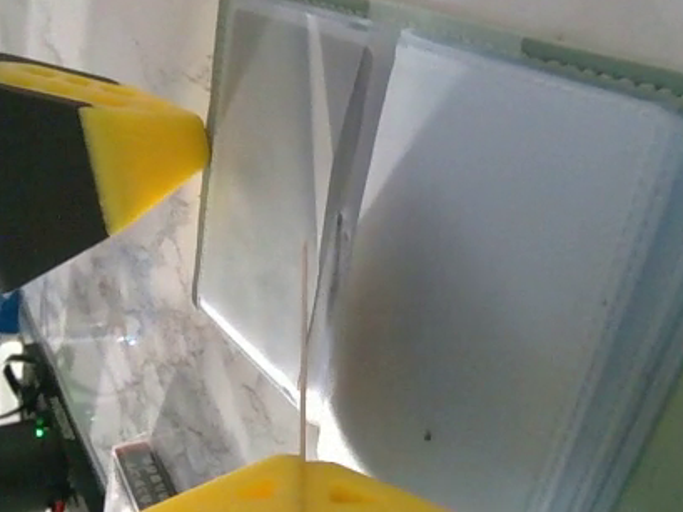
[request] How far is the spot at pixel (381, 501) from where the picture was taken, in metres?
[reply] 0.078 m
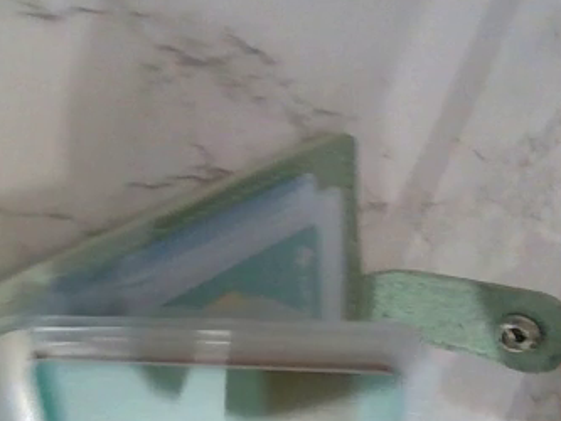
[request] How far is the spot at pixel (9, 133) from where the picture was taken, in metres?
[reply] 0.093 m
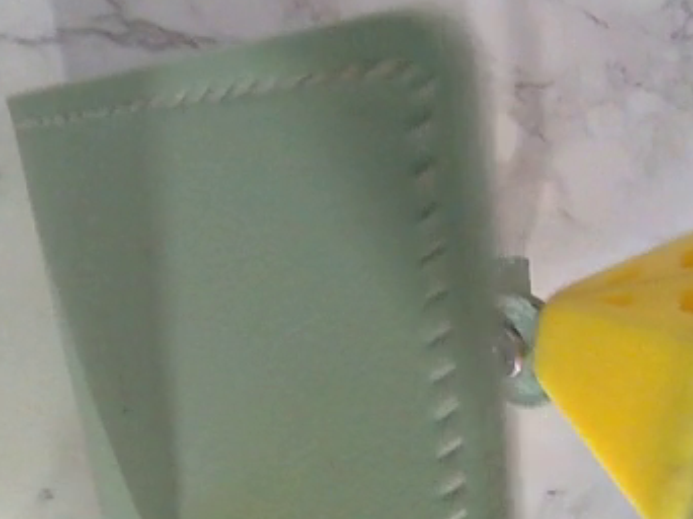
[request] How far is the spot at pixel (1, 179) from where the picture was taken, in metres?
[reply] 0.110 m
